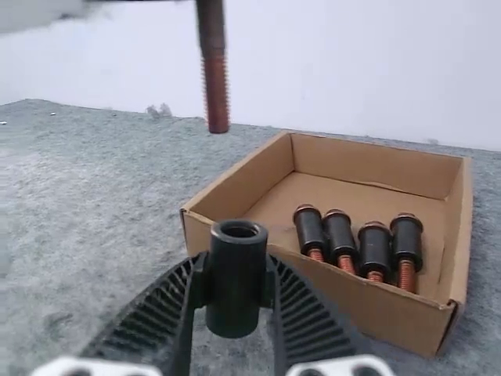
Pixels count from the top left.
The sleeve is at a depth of 4.3 inches.
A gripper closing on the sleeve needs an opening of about 0.8 inches.
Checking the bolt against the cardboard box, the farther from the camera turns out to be the cardboard box.
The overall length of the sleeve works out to 1.6 inches.
